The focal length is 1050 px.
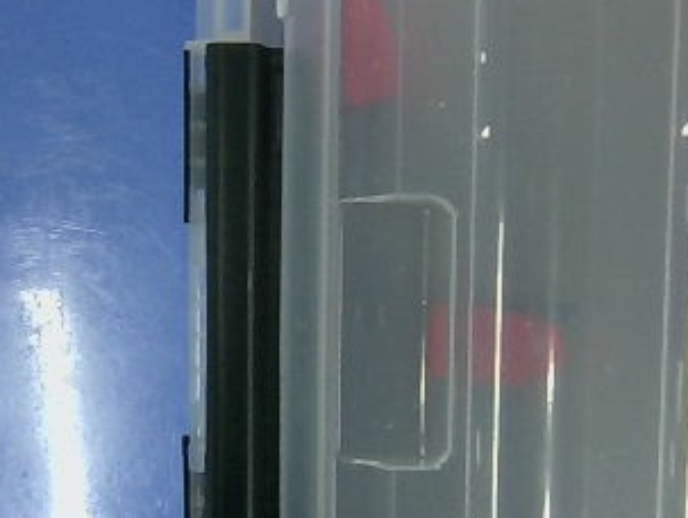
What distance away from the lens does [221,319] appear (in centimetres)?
31.8

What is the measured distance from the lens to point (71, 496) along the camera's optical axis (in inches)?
19.33

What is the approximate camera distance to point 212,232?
1.042 feet

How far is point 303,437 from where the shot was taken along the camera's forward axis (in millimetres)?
330

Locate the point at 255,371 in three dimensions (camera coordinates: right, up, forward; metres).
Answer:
(-0.027, -0.034, 0.320)

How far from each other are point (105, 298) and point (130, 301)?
0.01 metres

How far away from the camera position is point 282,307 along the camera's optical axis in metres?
0.32

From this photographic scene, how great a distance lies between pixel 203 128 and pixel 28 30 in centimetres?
20.0

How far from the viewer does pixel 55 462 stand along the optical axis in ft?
1.60

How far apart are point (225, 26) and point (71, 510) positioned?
274mm

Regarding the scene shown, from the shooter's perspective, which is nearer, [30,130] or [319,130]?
[319,130]

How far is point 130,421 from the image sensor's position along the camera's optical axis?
490 millimetres

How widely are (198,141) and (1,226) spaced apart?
0.20 meters

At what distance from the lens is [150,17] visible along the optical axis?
0.48m

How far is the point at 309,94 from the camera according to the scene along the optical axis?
1.062 ft

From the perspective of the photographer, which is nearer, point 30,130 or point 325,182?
point 325,182

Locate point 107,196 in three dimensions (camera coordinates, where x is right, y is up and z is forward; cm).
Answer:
(-10.9, 2.9, 48.3)

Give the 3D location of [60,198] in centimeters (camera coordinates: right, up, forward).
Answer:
(-13.1, 2.8, 48.2)

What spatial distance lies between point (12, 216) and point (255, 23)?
21.3cm

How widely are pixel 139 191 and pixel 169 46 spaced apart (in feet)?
0.22
